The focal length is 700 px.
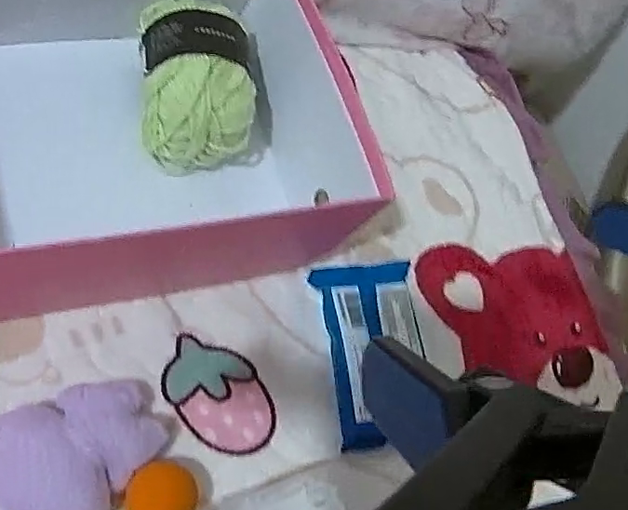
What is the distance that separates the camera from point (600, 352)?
0.578 metres

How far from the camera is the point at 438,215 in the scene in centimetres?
56.7

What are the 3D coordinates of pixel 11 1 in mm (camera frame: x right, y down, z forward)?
(-198, -169, 409)

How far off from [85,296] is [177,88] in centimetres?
14.4

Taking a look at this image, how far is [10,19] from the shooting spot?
424 mm

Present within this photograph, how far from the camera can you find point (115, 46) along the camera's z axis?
488 mm

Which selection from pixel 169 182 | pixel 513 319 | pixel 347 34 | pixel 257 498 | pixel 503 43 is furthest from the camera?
pixel 503 43

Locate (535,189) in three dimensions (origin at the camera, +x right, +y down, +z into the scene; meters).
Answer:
(0.209, -0.057, 0.627)

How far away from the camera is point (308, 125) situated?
18.68 inches

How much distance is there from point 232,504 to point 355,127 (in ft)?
0.790

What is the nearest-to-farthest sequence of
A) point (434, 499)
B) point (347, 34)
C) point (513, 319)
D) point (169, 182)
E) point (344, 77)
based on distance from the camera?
point (434, 499) < point (344, 77) < point (169, 182) < point (513, 319) < point (347, 34)

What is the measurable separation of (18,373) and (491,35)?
1.738 ft

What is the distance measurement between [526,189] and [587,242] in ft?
0.285

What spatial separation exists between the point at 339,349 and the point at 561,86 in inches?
32.75

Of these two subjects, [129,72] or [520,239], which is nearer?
[129,72]

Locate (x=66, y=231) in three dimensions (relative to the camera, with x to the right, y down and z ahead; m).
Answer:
(-0.156, -0.014, 0.422)

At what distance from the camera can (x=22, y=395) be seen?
0.373m

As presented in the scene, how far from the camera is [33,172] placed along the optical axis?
42.5 centimetres

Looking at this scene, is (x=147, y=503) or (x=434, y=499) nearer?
(x=434, y=499)

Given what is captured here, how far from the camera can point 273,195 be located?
500 mm

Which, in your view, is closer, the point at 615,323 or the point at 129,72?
the point at 129,72

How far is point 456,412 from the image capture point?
4.37 inches

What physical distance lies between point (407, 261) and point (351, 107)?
5.44 inches
